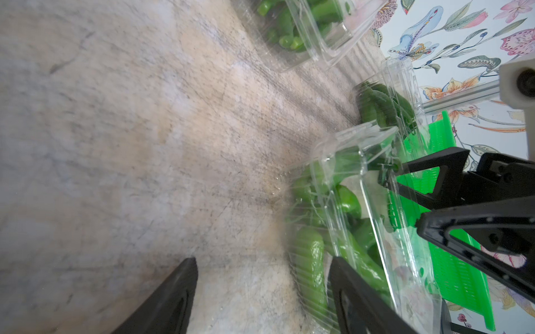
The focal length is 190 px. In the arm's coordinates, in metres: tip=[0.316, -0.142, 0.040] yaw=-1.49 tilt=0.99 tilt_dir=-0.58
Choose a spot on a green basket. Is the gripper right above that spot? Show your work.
Green basket: at (463, 285)
Where the gripper would land: (231, 259)
Error right in the picture ~ 0.371 m
Error up in the picture ~ -0.076 m
Picture right, in the arm's axes = (cos(yaw), sin(yaw)) = (cos(-1.49), sin(-1.49)) = (0.081, -0.997)
Picture up, in the arm's axes = (-sin(yaw), cos(yaw)) = (0.997, 0.081)
Move = error right * picture right + error up * picture up = 0.371 * (0.081, -0.997) + (-0.076) * (0.997, 0.081) = (-0.046, -0.376) m
New position = tip + move = (0.316, -0.142) + (-0.046, -0.376) = (0.270, -0.518) m
Length of the move = sqrt((-0.046)**2 + (-0.376)**2) = 0.379 m
Lined up (within 0.02 m)? 0.379 >= 0.02, so no
